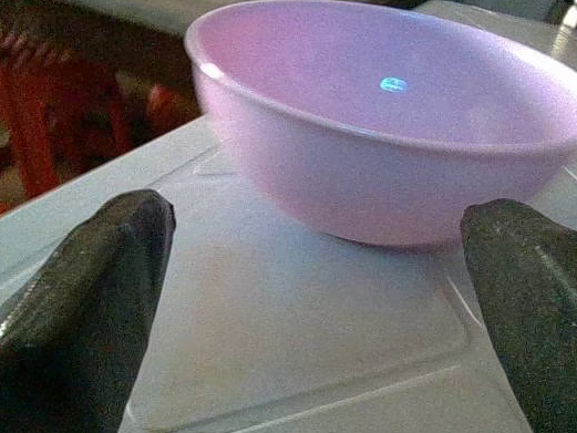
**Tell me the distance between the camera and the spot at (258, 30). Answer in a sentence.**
The range from the camera to the spot at (258, 30) is 18.6 centimeters.

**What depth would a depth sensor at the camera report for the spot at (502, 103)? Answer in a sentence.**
The spot at (502, 103) appears at a camera distance of 18.6 centimeters.

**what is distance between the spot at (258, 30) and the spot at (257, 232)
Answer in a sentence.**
The spot at (258, 30) and the spot at (257, 232) sit about 8.7 centimeters from each other.

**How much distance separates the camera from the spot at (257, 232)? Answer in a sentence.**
Seen from the camera, the spot at (257, 232) lies at a depth of 16.4 centimeters.

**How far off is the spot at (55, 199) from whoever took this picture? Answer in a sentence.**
The spot at (55, 199) appears at a camera distance of 16.8 centimeters.

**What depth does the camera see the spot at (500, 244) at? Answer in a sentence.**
The camera sees the spot at (500, 244) at a depth of 8.4 centimeters.

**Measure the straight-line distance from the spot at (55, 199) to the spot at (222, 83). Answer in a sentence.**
As the crow flies, the spot at (55, 199) to the spot at (222, 83) is 9.1 centimeters.

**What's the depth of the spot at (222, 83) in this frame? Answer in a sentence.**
The photo places the spot at (222, 83) at a depth of 11.8 centimeters.

